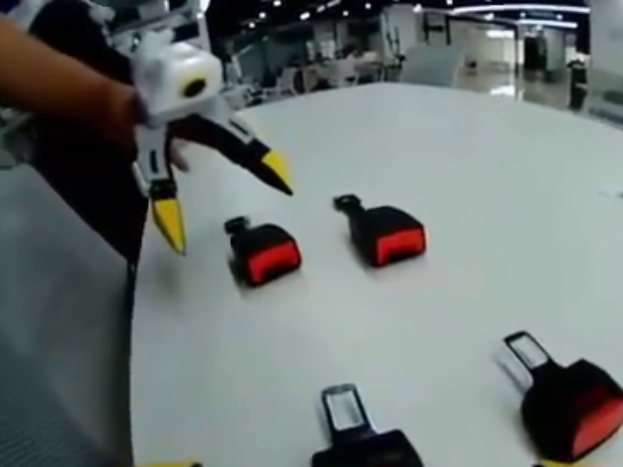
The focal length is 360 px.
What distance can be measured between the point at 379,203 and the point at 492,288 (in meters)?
0.19

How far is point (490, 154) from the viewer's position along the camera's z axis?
54.0 centimetres

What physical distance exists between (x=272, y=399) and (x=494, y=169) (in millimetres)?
443

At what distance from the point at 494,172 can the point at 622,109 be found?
8.594 ft

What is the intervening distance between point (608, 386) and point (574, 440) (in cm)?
3.7

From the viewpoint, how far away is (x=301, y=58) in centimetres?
572.0

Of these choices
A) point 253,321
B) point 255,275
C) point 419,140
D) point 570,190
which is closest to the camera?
point 253,321

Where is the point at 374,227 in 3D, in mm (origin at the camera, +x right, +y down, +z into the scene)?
(52, -6, 299)

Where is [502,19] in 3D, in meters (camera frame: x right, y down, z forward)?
(2.903, -3.762, 4.620)

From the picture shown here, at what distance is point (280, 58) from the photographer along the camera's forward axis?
5677mm

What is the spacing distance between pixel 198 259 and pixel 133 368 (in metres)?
0.15

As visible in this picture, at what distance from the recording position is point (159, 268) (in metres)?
0.38

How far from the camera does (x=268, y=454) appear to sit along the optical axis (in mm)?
163

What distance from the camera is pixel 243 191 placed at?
1.739ft

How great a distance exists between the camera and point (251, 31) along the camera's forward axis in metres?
5.46

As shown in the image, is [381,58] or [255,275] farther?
[381,58]

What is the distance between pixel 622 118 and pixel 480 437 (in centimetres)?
296.6

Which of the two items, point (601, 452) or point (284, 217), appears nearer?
point (601, 452)

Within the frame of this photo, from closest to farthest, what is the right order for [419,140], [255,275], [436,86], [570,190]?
[255,275]
[570,190]
[419,140]
[436,86]

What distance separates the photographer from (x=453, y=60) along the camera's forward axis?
1.44 meters

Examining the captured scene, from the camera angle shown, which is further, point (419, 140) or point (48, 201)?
point (419, 140)

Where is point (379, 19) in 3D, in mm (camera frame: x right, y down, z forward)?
(1020, -3776, 5398)

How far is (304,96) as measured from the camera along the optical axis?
156.0cm
